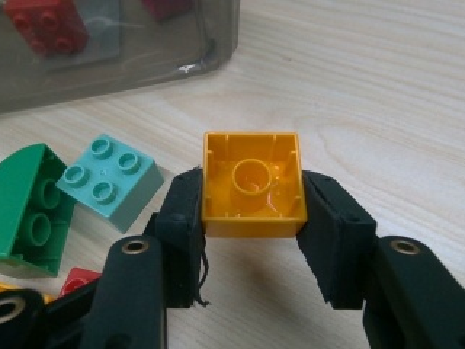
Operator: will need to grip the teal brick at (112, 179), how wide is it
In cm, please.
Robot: Around 3.5 cm.
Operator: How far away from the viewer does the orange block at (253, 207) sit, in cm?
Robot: Around 9.8 cm.
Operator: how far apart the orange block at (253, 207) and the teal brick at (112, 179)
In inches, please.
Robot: Around 2.6 in.
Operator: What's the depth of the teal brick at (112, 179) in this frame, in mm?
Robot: Around 133 mm.
